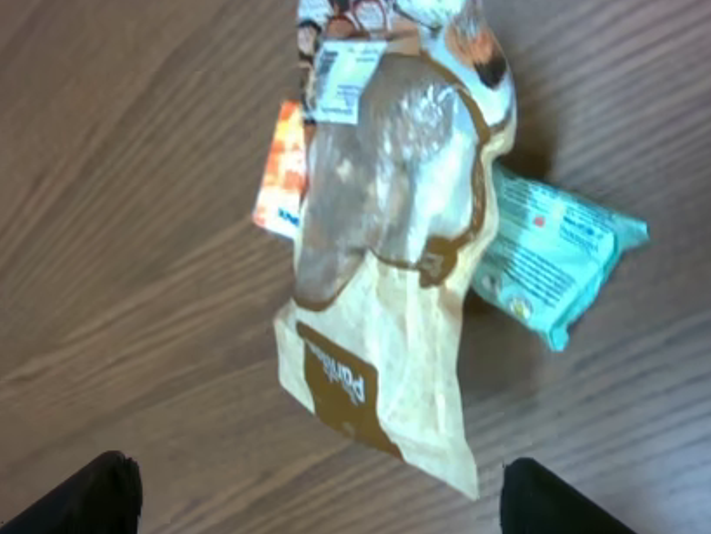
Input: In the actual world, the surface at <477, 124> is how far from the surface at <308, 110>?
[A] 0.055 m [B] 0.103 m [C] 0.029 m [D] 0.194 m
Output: [B] 0.103 m
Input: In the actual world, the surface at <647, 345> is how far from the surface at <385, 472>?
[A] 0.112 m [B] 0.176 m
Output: [B] 0.176 m
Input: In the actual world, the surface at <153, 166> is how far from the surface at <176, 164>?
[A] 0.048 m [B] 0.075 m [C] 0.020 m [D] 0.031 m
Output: [C] 0.020 m
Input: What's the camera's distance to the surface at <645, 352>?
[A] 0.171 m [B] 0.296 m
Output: [B] 0.296 m
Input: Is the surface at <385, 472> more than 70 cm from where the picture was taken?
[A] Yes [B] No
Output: [B] No
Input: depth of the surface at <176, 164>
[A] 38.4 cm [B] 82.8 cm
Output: [A] 38.4 cm
